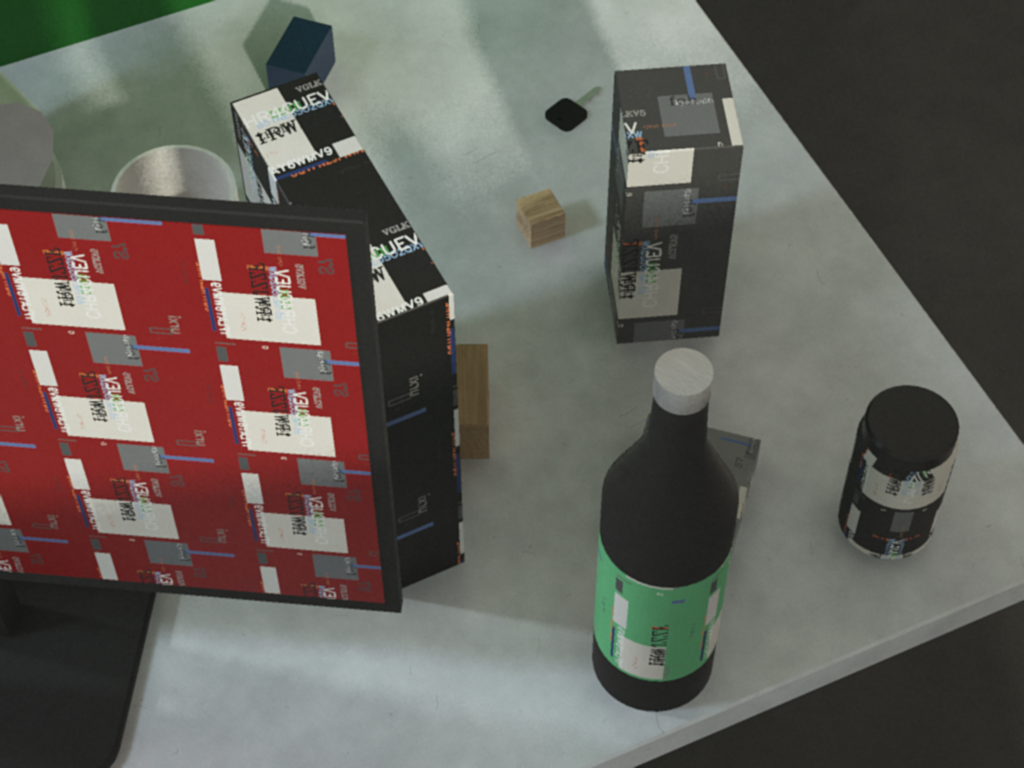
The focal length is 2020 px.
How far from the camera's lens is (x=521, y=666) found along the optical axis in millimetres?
1265

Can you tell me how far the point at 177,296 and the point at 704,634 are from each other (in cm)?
40.6

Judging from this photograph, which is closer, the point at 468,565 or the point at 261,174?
the point at 261,174

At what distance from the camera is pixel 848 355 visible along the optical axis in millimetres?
1408

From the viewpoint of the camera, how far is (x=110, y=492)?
1097 mm

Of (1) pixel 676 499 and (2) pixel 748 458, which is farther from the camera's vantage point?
(2) pixel 748 458

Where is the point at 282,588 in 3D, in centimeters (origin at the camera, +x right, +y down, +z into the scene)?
(-13.2, 11.8, 116.3)

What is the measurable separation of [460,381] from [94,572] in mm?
294

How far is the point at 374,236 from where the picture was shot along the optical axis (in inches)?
43.68

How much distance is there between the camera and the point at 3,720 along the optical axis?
1.23 meters

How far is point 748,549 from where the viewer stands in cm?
131.5

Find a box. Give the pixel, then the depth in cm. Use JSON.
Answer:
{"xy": [671, 201], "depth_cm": 129.7}

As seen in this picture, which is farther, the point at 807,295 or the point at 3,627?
the point at 807,295

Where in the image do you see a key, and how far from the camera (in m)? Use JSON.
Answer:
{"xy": [570, 111], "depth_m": 1.543}

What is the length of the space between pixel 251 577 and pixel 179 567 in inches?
1.63

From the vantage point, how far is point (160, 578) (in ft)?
3.83

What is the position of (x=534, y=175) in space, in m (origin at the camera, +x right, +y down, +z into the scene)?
(0.017, -0.156, 1.509)

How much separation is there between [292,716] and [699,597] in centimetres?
27.5

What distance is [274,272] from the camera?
3.046ft
